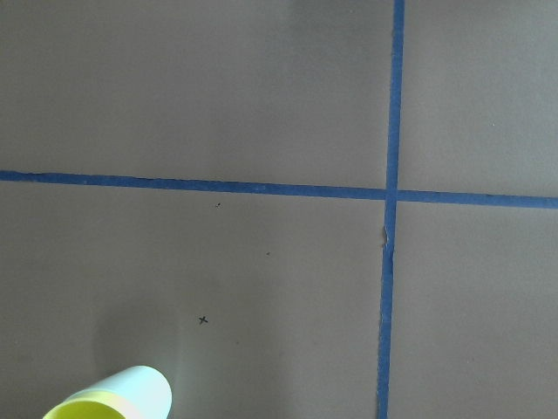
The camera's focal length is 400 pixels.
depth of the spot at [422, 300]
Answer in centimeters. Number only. 35.8
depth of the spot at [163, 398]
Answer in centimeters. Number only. 33.8
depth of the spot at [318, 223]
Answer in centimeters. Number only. 36.7
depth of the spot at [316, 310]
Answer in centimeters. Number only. 36.2
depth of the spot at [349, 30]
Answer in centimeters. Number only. 37.6
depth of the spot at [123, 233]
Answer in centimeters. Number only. 37.4
